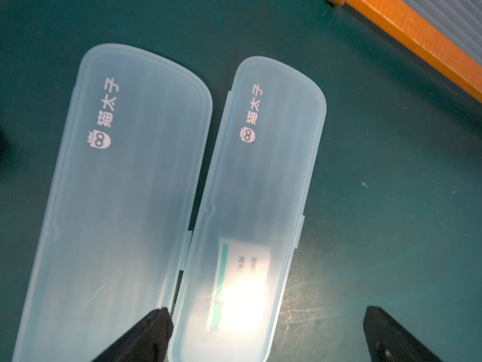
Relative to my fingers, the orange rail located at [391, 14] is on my right.
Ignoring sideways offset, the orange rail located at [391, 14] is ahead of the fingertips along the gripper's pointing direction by 0.14 m.
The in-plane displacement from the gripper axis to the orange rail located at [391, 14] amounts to 0.10 m right and 0.13 m up.
